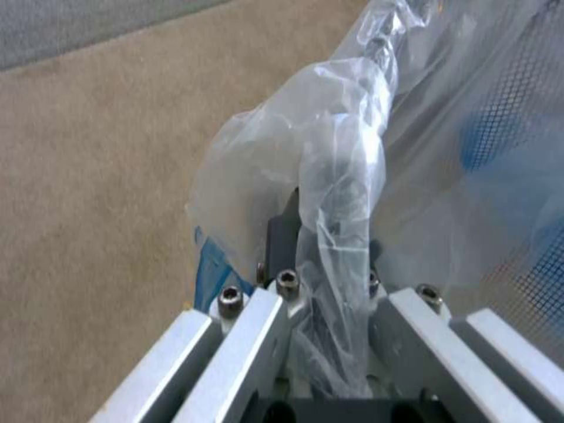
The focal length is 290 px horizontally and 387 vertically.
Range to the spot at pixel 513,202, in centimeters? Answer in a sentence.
The camera is separated from the spot at pixel 513,202 by 20.0 centimeters.
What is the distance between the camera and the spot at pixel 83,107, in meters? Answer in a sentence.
The spot at pixel 83,107 is at a depth of 0.592 meters.
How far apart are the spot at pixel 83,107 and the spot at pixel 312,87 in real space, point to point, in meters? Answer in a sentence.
The estimated distance from the spot at pixel 312,87 to the spot at pixel 83,107 is 0.641 meters.
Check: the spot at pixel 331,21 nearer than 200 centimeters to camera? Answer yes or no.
yes
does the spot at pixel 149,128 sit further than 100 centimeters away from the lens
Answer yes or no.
no
